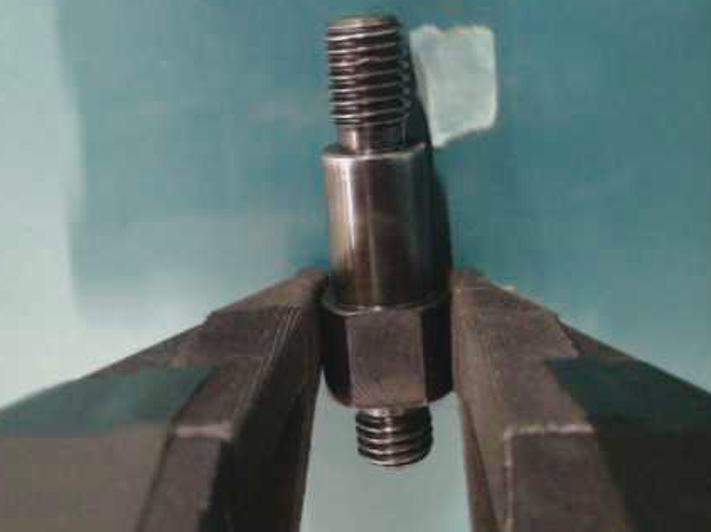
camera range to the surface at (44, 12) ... 16.0 centimetres.
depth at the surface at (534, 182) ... 16.1 centimetres.
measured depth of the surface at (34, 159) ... 16.7 centimetres.
